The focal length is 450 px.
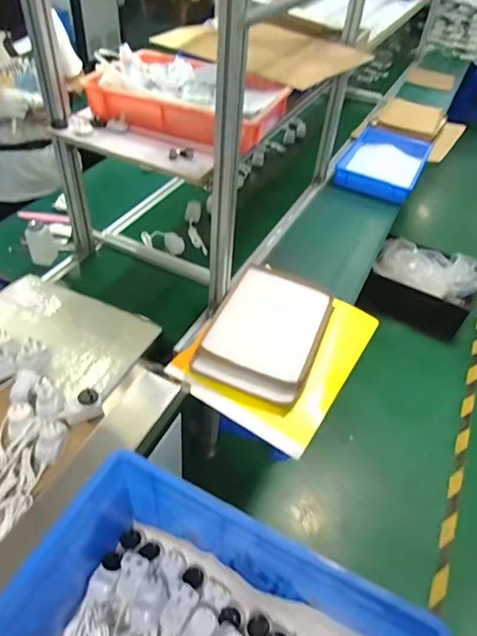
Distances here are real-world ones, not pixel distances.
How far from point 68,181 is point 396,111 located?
158.9cm

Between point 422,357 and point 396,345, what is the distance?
13.0 cm

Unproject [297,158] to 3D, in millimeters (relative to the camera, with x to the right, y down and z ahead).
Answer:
(254, -693, 1945)

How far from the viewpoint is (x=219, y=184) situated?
92.1 cm

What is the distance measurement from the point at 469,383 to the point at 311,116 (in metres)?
1.415

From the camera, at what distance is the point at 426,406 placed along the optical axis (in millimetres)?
1982

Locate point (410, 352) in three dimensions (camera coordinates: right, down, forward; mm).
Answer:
(790, 159, 2064)

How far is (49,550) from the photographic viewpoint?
25.79 inches

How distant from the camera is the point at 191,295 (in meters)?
1.472

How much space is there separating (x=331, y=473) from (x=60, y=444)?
126.9cm

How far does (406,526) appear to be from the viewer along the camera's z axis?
177.0cm

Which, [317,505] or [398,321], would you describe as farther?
[398,321]

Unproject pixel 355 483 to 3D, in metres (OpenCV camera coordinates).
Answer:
(0.471, 0.662, 1.797)

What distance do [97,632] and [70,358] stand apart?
49.9 centimetres

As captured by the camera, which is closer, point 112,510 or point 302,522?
point 112,510

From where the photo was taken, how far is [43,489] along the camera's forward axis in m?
0.778

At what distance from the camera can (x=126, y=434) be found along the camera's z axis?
1642 mm

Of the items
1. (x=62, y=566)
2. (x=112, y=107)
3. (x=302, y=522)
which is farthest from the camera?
(x=302, y=522)

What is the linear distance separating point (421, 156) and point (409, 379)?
37.56 inches

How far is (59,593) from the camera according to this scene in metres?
0.743

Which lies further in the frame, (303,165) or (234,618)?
(303,165)

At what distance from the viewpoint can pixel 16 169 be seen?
1.425 meters

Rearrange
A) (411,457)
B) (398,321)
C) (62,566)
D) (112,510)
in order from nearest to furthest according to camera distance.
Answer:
1. (62,566)
2. (112,510)
3. (411,457)
4. (398,321)
